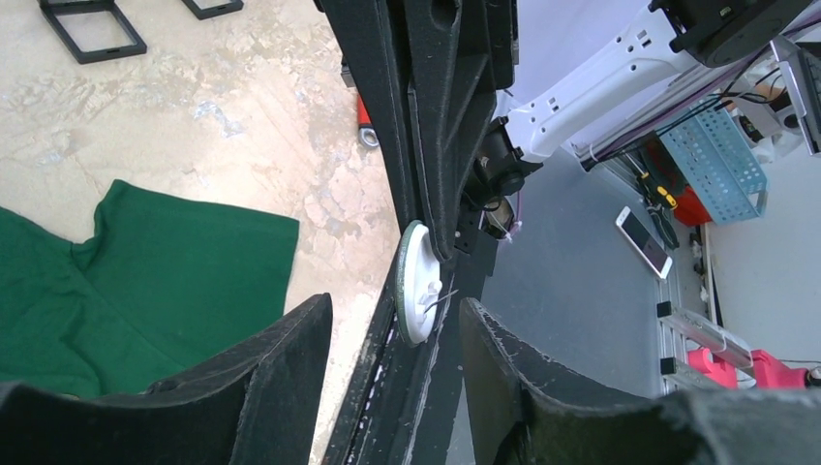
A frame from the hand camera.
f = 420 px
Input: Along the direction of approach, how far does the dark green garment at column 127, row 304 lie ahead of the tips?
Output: about 122 millimetres
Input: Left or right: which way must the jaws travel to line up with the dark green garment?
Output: left
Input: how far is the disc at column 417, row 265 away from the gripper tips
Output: about 21 millimetres
